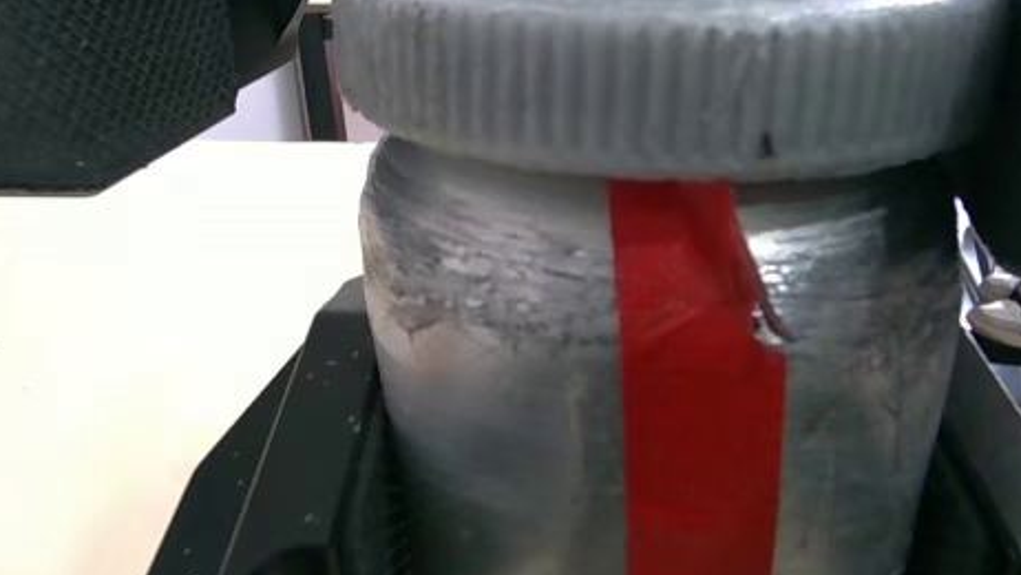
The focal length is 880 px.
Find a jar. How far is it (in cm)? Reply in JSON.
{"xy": [653, 476], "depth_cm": 5.8}
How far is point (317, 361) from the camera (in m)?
0.07
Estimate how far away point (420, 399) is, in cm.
6.3
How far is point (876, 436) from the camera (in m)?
0.06
